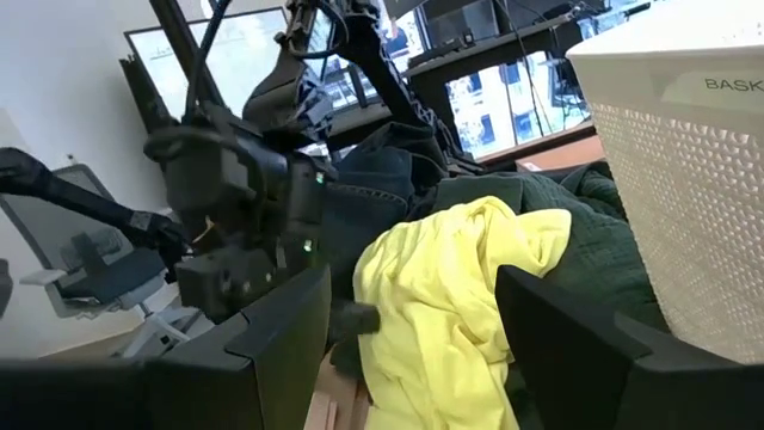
> Which side should I shove the basket located at (670, 72) from, left or right, so it slides out of the frame across the closer side edge?
Left
> Turning the picture 90 degrees clockwise into portrait, which half would hold the basket located at (670, 72), the bottom or top?
Bottom
